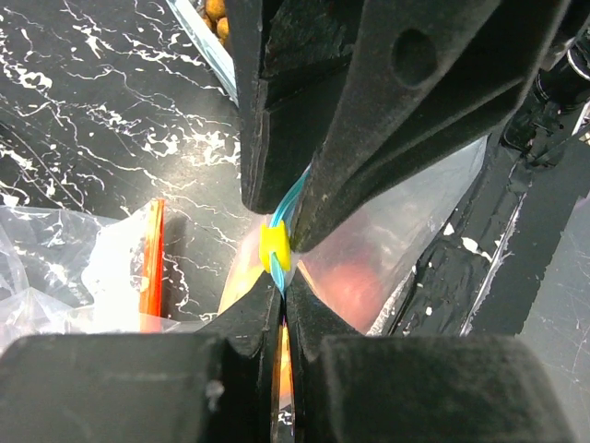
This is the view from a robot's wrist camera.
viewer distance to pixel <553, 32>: 67mm
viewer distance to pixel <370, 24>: 61mm
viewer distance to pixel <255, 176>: 116mm
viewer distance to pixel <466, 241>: 407mm
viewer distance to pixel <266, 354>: 69mm
